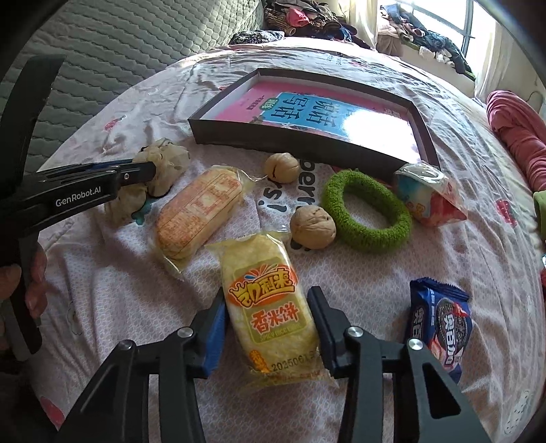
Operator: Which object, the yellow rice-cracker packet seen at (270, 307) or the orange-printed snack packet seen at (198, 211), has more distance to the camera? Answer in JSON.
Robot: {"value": "orange-printed snack packet"}
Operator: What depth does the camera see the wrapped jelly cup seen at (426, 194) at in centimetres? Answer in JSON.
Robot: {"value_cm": 13.6}
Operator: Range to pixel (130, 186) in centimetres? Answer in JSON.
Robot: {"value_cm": 15.2}
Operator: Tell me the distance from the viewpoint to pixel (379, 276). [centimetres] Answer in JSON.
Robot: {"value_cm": 13.1}
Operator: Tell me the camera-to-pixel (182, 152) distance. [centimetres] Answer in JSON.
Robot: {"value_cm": 18.1}
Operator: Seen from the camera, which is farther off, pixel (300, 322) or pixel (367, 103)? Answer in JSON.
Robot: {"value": "pixel (367, 103)"}
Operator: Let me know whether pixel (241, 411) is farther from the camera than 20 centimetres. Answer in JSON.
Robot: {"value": false}
